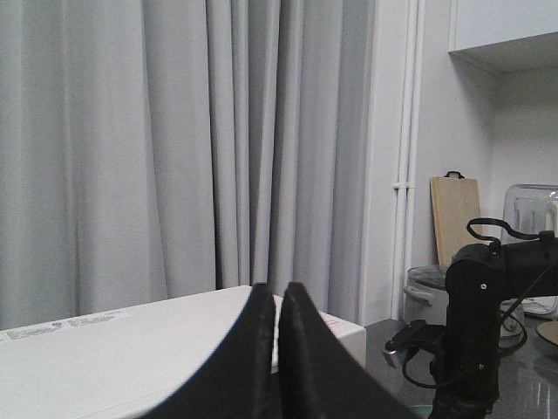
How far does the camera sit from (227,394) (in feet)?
0.213

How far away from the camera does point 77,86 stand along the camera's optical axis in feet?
1.931

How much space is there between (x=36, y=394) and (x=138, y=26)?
476 mm

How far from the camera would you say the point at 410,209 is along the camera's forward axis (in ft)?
3.533

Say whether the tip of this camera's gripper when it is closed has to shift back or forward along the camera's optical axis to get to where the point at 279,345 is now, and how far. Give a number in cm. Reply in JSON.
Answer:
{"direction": "back", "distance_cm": 1.8}

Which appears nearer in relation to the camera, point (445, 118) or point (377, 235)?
point (377, 235)

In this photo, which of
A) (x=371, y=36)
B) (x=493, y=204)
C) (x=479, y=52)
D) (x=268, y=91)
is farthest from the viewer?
(x=493, y=204)

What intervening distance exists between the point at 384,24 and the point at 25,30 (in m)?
0.748

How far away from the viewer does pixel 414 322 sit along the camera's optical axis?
556mm

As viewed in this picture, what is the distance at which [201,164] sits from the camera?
696 millimetres

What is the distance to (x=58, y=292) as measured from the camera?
1.934ft

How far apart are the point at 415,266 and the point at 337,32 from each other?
0.624 meters

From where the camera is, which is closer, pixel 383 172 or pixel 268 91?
pixel 268 91

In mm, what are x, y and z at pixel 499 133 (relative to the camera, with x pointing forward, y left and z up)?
(1373, -696, 184)

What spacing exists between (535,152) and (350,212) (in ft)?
2.321

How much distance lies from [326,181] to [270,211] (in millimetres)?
144

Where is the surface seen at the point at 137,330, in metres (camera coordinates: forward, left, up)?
(0.425, 0.139, -0.136)

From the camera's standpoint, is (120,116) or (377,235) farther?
(377,235)

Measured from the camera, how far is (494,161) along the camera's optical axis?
1.383m

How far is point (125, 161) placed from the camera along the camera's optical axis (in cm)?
61.1

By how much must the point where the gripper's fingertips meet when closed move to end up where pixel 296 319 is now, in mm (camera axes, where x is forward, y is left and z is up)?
(-26, -4, 6)

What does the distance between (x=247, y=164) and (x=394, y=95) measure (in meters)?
0.476

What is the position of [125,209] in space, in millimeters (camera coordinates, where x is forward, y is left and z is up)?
(618, 220, -26)

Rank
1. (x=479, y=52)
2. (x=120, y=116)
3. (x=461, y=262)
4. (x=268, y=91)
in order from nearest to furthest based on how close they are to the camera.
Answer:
(x=461, y=262), (x=120, y=116), (x=268, y=91), (x=479, y=52)

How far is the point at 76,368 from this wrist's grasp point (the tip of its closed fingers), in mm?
289

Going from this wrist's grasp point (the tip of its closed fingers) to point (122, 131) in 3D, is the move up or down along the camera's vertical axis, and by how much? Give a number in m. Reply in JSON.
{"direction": "up", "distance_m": 0.118}

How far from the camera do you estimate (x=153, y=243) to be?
645mm
